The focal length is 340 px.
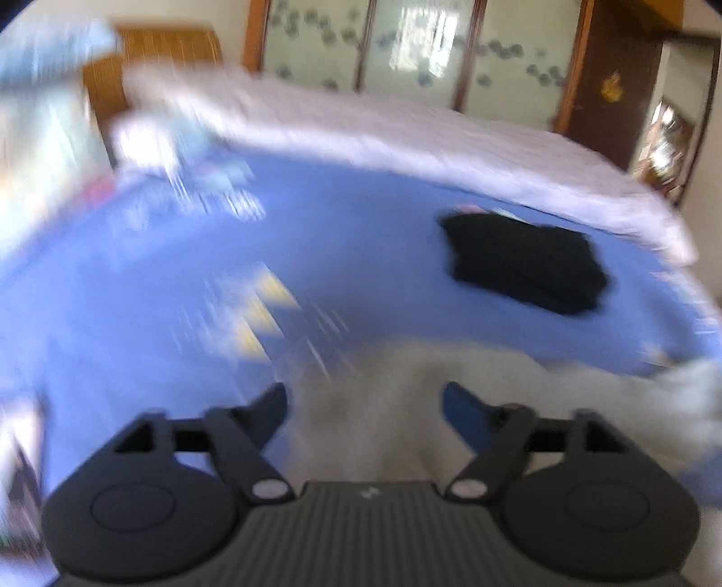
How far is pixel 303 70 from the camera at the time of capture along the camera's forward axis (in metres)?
1.620

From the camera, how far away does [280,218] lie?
0.492 meters

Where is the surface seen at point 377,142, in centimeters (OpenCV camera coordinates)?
(2.0, -39.6, 71.6)

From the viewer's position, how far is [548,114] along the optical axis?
1.643m

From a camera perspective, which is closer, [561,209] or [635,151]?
[561,209]

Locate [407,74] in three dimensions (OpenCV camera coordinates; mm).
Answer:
(226, -1399, 1618)

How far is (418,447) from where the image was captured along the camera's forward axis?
9.66 inches

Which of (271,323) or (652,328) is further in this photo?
(652,328)

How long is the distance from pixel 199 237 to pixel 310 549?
464 mm

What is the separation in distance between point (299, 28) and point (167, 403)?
2140 mm

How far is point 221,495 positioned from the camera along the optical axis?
0.178 ft

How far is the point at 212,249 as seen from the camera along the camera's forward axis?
0.404m

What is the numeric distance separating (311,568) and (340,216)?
0.524m

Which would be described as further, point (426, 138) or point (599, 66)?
point (599, 66)

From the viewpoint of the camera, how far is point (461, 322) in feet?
1.227

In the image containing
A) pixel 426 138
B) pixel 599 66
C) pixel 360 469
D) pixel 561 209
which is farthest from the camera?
pixel 599 66

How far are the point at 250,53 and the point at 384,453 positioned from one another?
2.195m

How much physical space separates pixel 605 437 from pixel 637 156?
2876mm

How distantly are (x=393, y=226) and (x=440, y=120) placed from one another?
2.536 ft

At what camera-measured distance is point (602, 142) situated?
5.686 ft

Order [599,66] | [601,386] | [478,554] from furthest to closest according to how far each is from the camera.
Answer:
[599,66] > [601,386] > [478,554]

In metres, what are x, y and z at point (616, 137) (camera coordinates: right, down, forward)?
(1.787, -1.260, 1.696)

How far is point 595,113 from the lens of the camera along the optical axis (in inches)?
63.71
